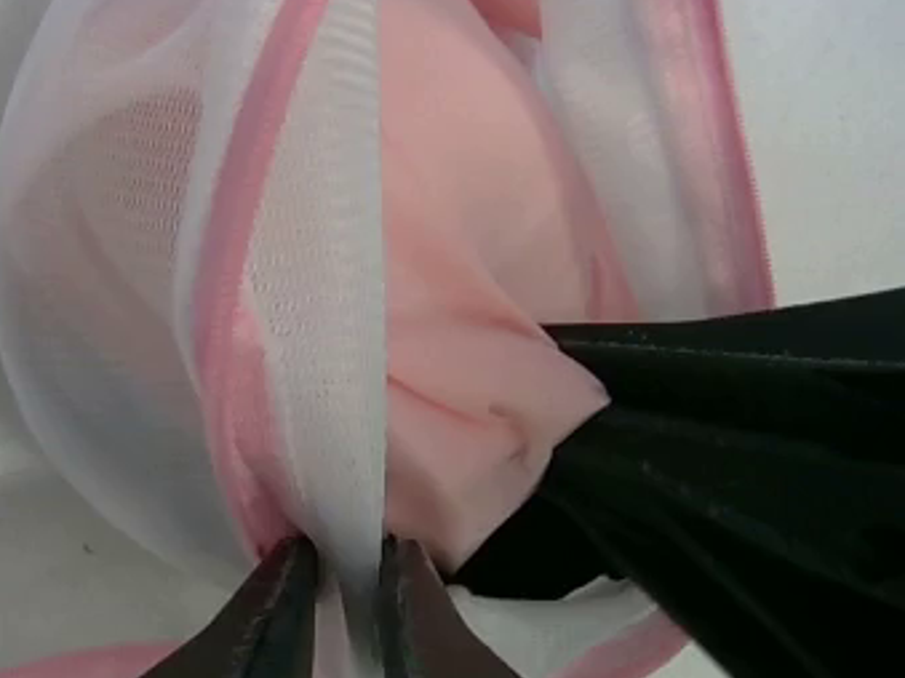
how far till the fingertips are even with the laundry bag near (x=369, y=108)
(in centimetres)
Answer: 2.8
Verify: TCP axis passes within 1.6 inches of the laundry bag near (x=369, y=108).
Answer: no
